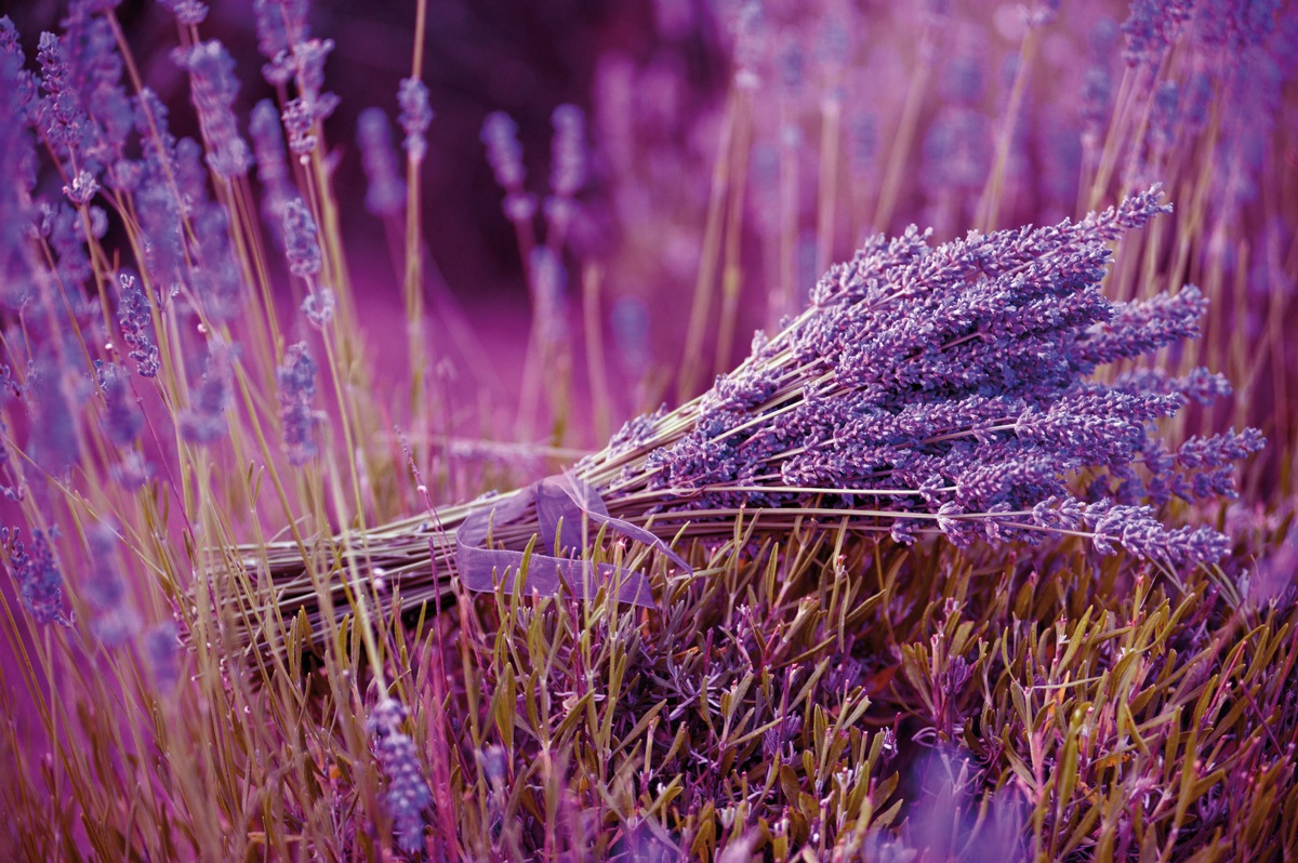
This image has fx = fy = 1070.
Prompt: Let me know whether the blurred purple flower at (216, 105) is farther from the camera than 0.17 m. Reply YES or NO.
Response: YES

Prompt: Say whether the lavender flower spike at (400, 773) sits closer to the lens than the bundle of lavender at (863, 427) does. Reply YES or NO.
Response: YES

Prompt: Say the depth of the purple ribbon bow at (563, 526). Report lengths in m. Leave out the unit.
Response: 0.433

